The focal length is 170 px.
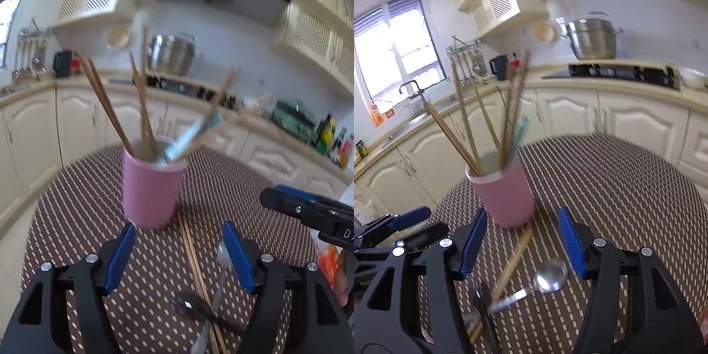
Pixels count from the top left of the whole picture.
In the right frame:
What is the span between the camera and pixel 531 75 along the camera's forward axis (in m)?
1.101

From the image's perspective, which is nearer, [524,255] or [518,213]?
[524,255]

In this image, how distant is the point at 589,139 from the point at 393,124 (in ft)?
5.364

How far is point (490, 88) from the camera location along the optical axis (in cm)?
109.1

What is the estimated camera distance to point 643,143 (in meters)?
0.582

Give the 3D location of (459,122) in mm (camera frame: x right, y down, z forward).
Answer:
(-495, -373, 1040)

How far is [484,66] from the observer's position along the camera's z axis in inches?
57.08

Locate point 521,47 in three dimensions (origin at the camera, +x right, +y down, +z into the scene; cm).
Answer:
(-8.0, -133.0, 135.5)

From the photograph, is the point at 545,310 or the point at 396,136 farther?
the point at 396,136

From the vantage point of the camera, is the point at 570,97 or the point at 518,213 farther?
the point at 570,97

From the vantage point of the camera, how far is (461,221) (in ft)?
0.989

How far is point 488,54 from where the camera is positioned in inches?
55.79

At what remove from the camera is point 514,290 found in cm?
18.7

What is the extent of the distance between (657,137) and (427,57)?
6.494ft

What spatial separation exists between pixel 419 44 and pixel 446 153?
1280mm

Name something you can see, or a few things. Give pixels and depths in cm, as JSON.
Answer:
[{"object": "pink cup", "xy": [504, 196], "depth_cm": 22.5}, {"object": "silver spoon", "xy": [550, 275], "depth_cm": 19.4}, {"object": "dark spoon", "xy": [481, 299], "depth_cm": 17.4}, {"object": "steel pot", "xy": [592, 37], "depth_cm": 59.8}, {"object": "light blue utensil", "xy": [518, 130], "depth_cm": 17.8}]

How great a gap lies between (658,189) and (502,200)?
271mm

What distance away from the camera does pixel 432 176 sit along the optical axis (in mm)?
1046
